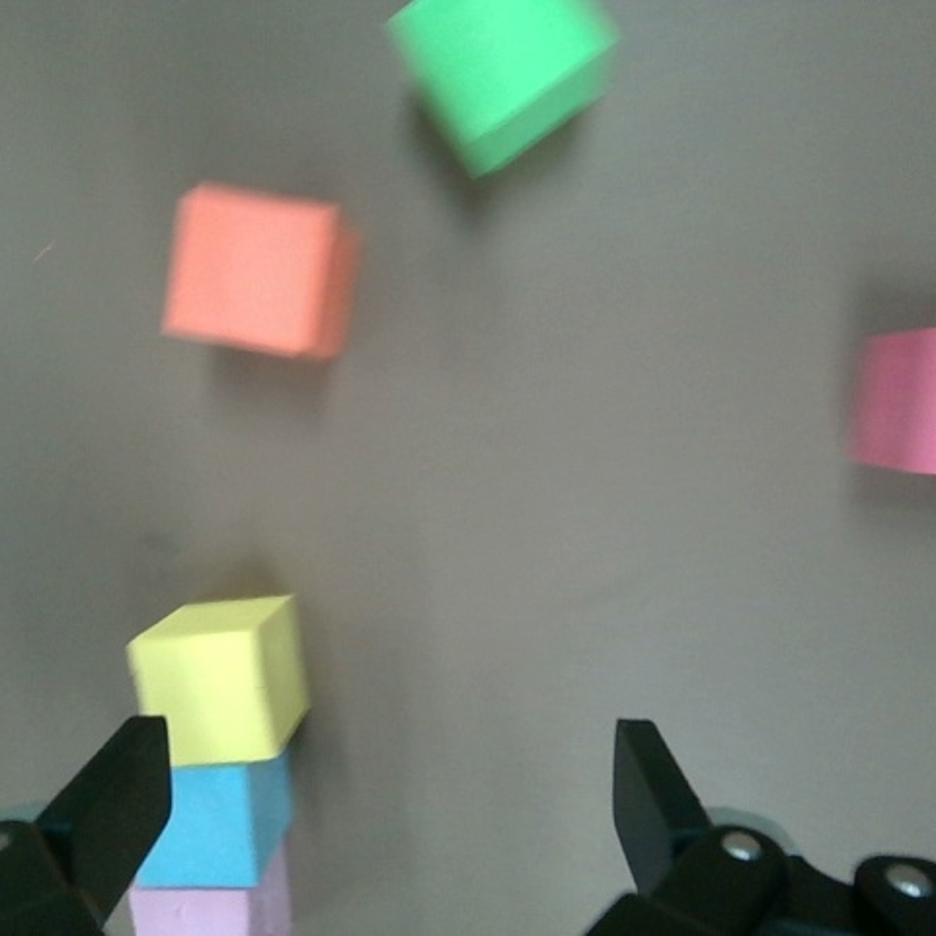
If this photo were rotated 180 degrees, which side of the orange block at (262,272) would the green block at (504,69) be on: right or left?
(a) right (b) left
b
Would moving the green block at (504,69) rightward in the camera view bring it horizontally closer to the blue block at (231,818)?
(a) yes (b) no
b
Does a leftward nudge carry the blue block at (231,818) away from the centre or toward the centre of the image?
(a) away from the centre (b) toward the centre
a
